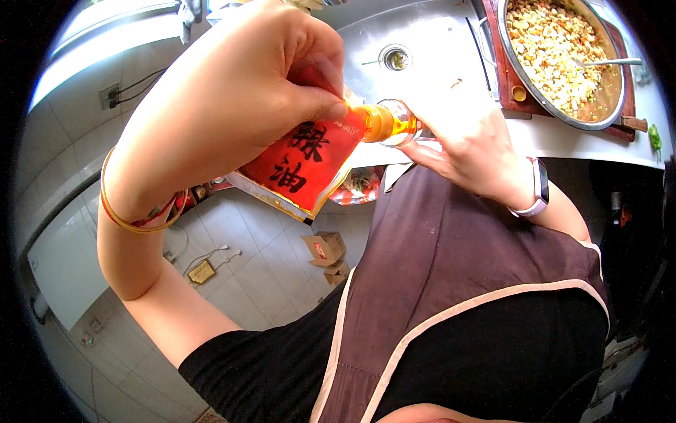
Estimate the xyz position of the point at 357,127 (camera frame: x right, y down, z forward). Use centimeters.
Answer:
(0.9, -5.8, 14.4)

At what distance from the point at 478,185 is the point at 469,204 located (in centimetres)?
6.7

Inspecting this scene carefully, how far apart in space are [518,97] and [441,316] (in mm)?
384

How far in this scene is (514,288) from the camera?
136mm

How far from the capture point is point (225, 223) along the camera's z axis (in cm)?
131.1

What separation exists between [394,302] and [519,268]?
125 millimetres

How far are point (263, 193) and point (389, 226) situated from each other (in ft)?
0.65

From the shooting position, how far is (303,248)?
1.90 m

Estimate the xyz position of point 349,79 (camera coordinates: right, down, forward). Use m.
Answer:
(0.014, -0.436, 0.632)

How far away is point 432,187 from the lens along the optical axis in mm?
299

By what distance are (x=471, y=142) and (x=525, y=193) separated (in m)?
0.08

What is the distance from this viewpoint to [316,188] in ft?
0.48

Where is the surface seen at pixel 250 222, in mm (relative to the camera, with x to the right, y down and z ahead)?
(-703, 92, 1504)

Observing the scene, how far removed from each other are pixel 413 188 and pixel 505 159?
0.610 ft

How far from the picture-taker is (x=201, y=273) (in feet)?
3.62

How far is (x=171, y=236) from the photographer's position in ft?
3.09

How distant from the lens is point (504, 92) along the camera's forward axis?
10.71 inches

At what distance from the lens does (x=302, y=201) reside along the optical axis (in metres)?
0.14
